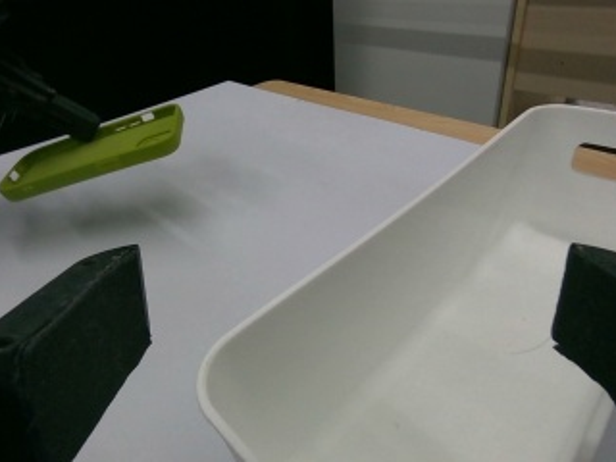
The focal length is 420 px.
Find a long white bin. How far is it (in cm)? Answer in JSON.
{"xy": [441, 222], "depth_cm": 21.9}
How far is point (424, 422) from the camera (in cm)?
20.1
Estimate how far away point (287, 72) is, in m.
1.625
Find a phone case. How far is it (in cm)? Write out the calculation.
Pixel: (91, 149)
Opposite edges: (0, 181), (182, 125)
Size in the image = √((182 - 0)² + (181 - 125)²) = 190 px
True size ≈ 15.9 cm
Distance from the camera = focal length × true size / size in the image = 420 × 15.9 / 190 = 35.1 cm
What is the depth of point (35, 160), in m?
0.372
